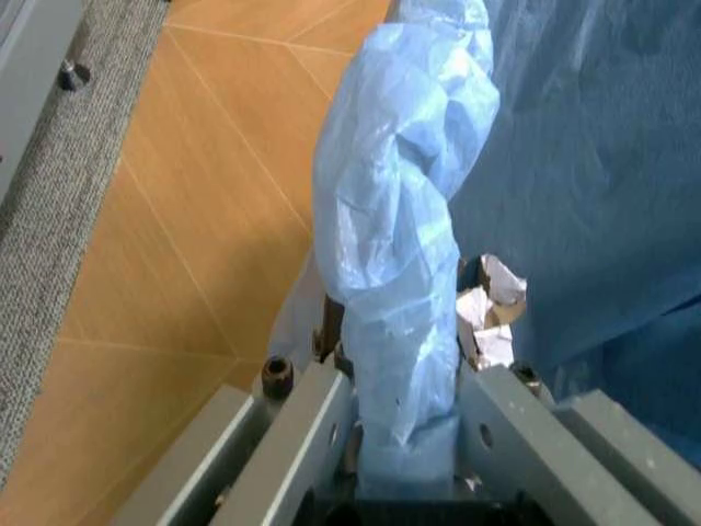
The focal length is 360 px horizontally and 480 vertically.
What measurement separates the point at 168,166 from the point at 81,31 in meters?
0.24

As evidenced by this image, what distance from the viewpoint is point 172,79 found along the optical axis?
0.53m

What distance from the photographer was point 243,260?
1.477 ft

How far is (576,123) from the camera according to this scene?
0.18 m

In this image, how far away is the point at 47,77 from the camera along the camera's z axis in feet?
1.48

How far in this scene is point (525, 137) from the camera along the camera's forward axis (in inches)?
7.57

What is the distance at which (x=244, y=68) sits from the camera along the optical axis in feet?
1.83

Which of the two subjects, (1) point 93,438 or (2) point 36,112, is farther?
(2) point 36,112

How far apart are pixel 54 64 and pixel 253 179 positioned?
0.912 ft

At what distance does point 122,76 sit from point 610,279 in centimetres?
62.0

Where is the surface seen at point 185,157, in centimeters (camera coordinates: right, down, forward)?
(-22.2, -10.9, 48.8)

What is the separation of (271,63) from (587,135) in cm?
49.8

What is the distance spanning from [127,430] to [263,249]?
0.21m

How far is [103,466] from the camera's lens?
0.35 m

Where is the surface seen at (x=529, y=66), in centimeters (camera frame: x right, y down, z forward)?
(9.0, -7.3, 17.4)

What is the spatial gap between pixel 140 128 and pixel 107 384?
26.7 cm

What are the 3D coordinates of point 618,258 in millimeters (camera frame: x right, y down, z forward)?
(150, -2, 195)

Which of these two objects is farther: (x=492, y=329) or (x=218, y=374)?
(x=218, y=374)

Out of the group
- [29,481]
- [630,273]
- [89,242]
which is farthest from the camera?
[89,242]

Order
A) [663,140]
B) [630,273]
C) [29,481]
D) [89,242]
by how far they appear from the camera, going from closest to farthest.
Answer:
1. [663,140]
2. [630,273]
3. [29,481]
4. [89,242]

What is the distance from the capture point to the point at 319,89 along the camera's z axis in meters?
0.56

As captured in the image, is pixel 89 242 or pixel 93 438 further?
pixel 89 242

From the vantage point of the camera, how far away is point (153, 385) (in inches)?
15.13
